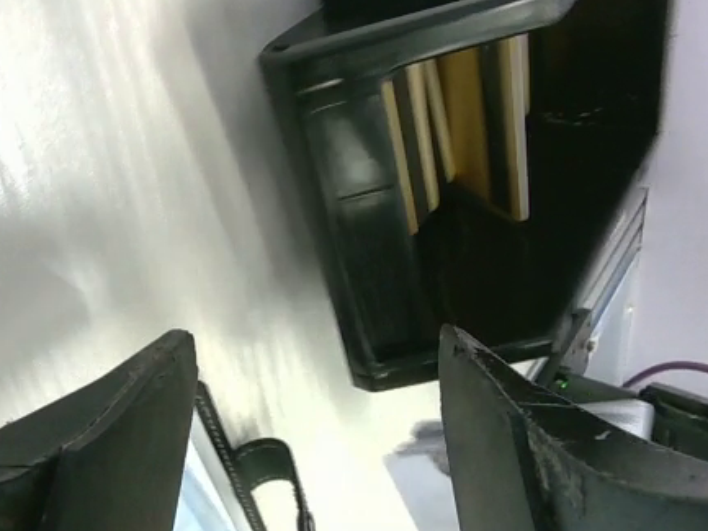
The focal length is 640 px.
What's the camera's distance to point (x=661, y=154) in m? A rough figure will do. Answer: It's roughly 0.69 metres from the lens.
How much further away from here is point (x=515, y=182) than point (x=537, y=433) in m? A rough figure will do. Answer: Depth difference is 0.16 metres.
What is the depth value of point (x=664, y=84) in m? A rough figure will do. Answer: I'd estimate 0.27 metres.
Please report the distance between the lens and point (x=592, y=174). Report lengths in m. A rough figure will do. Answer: Point (x=592, y=174) sits about 0.27 metres away.
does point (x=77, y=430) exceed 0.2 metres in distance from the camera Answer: No
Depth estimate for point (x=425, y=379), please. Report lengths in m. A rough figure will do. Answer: The depth is 0.21 metres.
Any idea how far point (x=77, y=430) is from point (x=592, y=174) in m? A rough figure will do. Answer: Estimated: 0.23 metres.
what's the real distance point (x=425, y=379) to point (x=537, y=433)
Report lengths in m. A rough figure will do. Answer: Looks like 0.12 metres.
